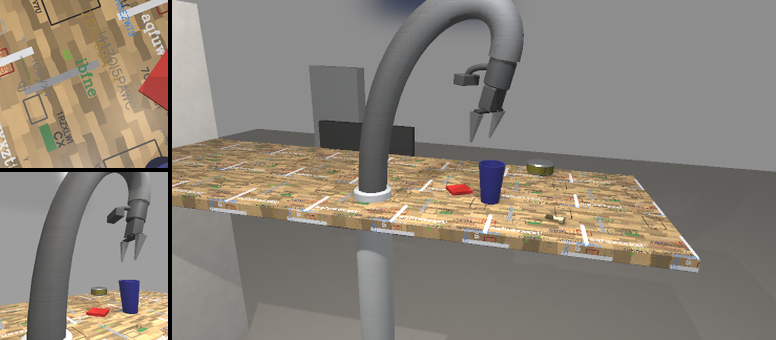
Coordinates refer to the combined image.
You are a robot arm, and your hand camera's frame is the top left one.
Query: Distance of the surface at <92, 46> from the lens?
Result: approximately 289mm
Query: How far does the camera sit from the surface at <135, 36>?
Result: approximately 283mm
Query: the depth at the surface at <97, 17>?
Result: approximately 294mm
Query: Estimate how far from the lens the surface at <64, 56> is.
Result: approximately 293mm
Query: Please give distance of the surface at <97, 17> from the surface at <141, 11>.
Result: approximately 50mm
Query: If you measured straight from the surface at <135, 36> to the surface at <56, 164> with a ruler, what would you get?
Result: approximately 166mm
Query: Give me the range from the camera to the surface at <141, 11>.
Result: approximately 286mm
